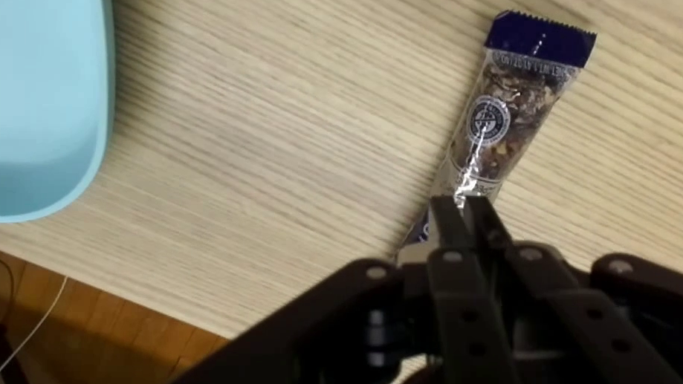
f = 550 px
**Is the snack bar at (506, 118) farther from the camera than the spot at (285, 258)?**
no

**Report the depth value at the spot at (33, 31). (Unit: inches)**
9.4 inches

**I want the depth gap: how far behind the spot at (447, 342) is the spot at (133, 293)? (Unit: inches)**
8.7 inches

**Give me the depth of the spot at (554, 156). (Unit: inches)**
9.8 inches

